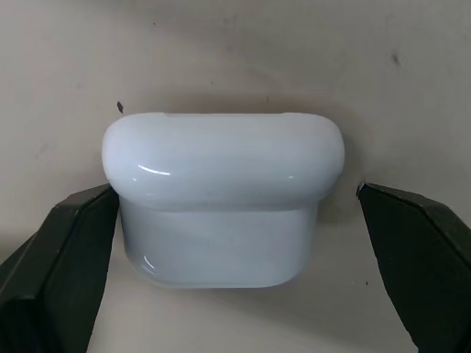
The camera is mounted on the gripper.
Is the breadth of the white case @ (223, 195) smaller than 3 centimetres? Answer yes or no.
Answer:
No.
